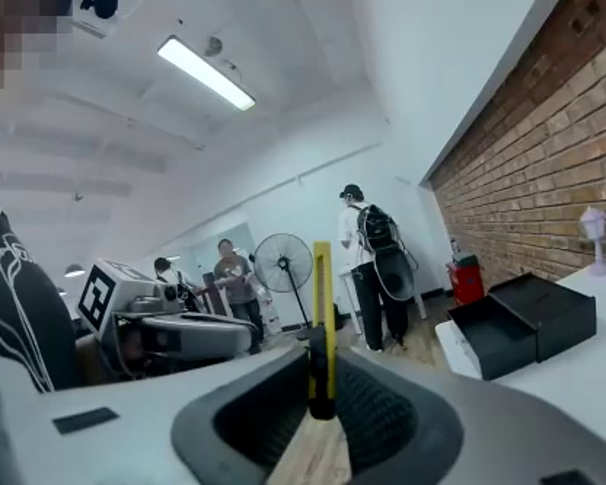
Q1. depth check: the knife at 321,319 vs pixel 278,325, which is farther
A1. pixel 278,325

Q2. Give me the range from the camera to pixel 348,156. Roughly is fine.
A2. 2.6 m

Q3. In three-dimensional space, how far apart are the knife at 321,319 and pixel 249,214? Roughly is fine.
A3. 3.3 m

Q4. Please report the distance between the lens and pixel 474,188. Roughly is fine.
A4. 1.2 m

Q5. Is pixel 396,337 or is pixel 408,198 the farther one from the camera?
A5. pixel 408,198

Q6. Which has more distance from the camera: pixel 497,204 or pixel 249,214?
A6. pixel 249,214

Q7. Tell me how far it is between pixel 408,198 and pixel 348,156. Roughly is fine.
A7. 0.9 m

